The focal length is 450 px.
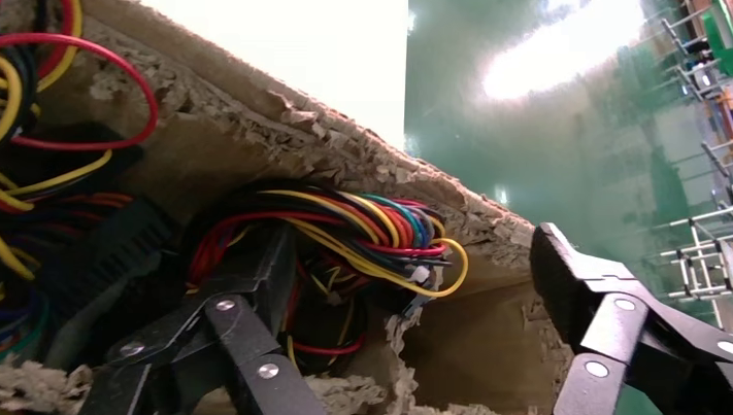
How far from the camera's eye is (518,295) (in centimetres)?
23.7

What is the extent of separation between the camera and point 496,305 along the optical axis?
24.4 centimetres

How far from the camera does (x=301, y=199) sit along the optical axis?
0.16 metres

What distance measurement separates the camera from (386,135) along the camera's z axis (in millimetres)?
590

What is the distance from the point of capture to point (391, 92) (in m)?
0.62

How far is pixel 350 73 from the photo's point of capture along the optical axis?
0.58 metres

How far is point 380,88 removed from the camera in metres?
0.61

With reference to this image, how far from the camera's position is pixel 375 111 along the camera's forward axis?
58.9cm

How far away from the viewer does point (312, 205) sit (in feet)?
0.53
